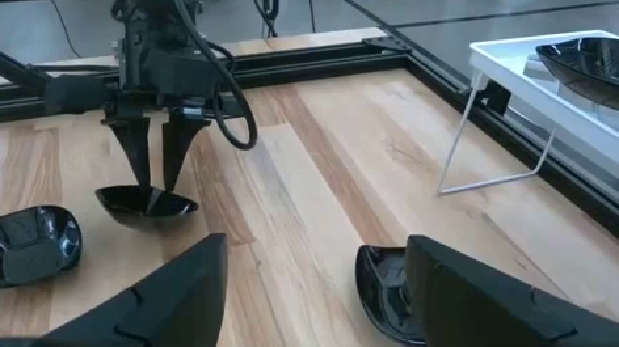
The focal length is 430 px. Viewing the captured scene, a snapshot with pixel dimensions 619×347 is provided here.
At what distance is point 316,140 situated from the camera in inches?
20.67

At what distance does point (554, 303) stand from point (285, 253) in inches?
12.47

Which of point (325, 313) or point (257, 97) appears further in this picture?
point (257, 97)

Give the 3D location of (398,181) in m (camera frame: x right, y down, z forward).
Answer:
(0.094, 0.009, 0.470)

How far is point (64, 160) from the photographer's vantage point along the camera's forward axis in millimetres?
465

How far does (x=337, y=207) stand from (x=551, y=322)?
1.201ft

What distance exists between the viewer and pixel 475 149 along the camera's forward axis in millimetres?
526

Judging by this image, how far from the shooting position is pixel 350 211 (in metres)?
0.427

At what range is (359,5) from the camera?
3.586 meters

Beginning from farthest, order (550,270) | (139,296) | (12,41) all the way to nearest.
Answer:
(12,41) > (550,270) > (139,296)

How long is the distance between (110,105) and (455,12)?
3.652 m

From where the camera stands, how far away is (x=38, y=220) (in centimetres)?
35.0

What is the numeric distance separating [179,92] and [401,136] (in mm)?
298

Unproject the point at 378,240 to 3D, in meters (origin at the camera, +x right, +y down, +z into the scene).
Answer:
(0.063, 0.062, 0.399)

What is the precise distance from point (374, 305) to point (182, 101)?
0.236 m

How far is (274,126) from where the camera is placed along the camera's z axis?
545mm

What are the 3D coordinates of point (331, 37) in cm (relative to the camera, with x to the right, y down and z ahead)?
(3.7, -24.3, 77.0)

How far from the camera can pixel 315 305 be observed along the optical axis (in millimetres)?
336

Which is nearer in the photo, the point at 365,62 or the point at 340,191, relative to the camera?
the point at 340,191

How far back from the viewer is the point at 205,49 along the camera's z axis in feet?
1.114

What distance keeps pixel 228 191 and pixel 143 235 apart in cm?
9.7

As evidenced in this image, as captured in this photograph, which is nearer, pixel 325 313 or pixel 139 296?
pixel 139 296

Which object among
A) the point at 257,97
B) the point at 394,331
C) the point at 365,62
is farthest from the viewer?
the point at 365,62
